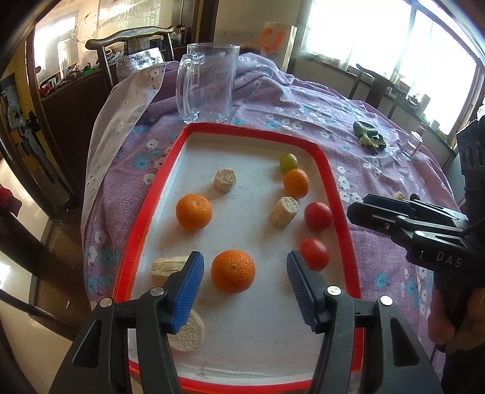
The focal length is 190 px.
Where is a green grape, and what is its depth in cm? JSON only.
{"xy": [288, 161], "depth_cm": 23.8}
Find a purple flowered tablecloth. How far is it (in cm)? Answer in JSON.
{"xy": [303, 106], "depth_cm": 42.9}
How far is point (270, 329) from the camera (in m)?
0.14
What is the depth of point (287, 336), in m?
0.13
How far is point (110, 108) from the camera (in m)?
0.28
